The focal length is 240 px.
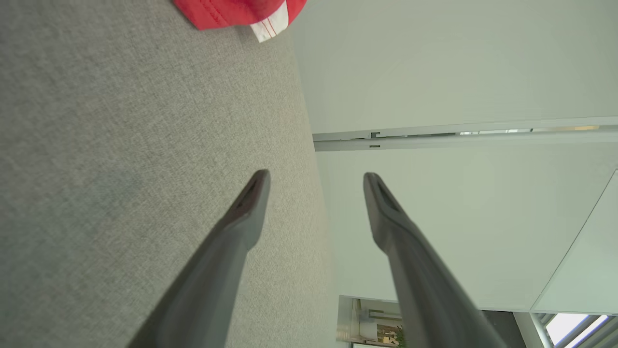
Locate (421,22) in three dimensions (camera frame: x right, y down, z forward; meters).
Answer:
(0.276, -0.344, 0.555)

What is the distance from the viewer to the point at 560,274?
0.864 meters

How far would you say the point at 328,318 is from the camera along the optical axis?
463 millimetres

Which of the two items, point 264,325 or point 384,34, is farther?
point 384,34

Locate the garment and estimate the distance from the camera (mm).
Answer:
[242, 12], 156 mm

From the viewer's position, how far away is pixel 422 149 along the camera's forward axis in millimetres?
742

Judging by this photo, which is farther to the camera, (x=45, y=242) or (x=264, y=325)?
(x=264, y=325)

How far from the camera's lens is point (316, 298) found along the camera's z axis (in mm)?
371

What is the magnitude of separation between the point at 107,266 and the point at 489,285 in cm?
134.8

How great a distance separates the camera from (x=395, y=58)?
0.613 m

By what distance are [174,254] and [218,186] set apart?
4.8 centimetres

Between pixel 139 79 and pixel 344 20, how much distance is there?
60.7cm

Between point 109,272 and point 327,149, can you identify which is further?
point 327,149

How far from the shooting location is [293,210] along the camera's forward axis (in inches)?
10.83

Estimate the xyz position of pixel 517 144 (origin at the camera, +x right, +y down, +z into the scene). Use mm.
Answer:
(618, -63, 667)

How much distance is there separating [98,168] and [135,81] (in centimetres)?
4.2

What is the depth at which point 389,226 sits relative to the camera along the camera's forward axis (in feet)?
0.249

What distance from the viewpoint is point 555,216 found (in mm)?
763
